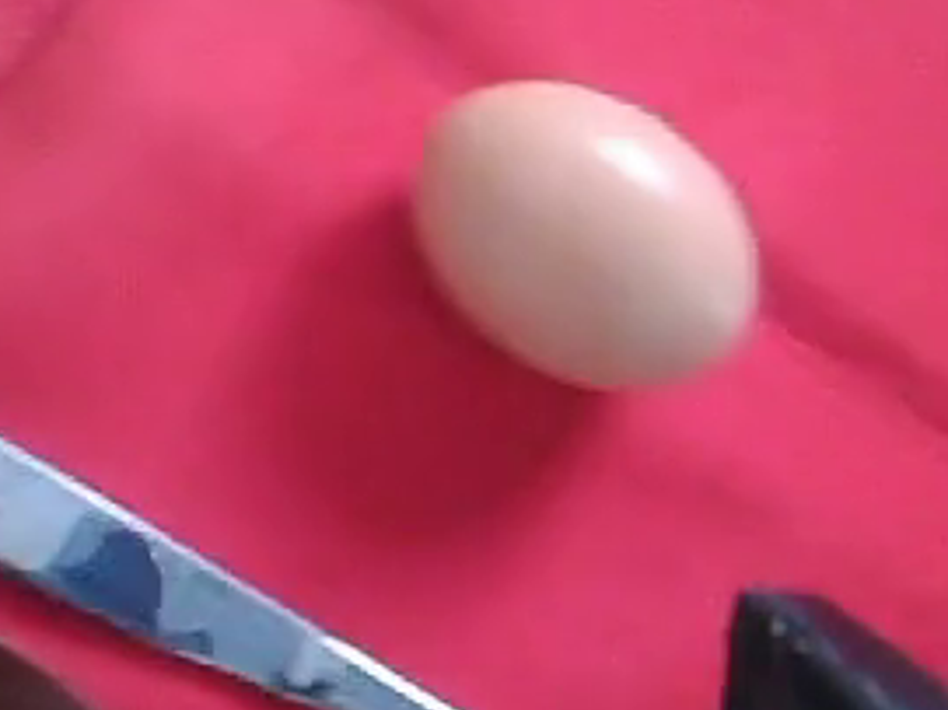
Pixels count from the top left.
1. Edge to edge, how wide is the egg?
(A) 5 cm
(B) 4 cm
(A) 5 cm
